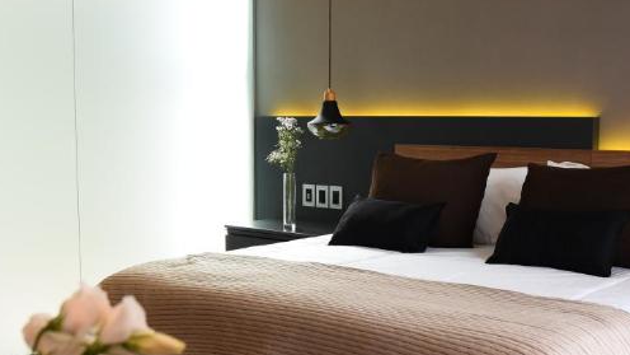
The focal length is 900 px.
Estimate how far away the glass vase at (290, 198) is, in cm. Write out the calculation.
Edges: (289, 171), (289, 231)
Real span ≈ 33.2 cm
Span in the image = 231 − 171 = 60 px
Distance from the camera = focal length × real span ÷ span in the image = 900 × 33.2 ÷ 60 = 498.0 cm
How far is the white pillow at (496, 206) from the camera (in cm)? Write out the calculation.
Edges: (509, 167), (488, 246)
Real span ≈ 35.3 cm
Span in the image = √((509 − 488)² + (246 − 167)²) = 82 px
Distance from the camera = focal length × real span ÷ span in the image = 900 × 35.3 ÷ 82 = 387.4 cm
